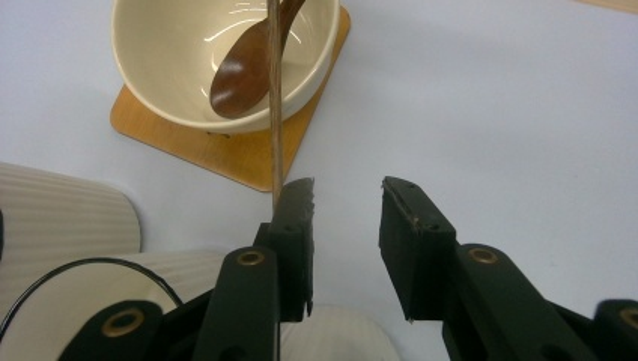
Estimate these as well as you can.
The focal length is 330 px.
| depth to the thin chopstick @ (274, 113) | 14.7 cm |
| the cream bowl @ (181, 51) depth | 20.6 cm |
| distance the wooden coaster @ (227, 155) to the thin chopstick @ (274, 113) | 8.7 cm |
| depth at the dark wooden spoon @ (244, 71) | 19.9 cm |
